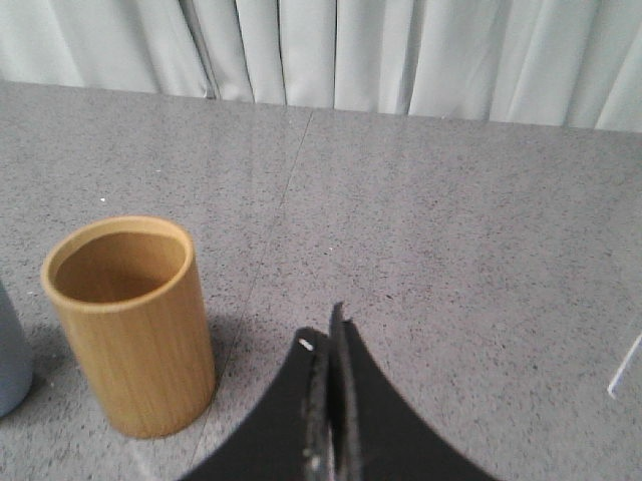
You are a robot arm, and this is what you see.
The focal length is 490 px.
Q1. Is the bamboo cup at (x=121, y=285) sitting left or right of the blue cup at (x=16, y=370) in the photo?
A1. Right

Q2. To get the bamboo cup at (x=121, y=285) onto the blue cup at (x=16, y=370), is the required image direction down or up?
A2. Down

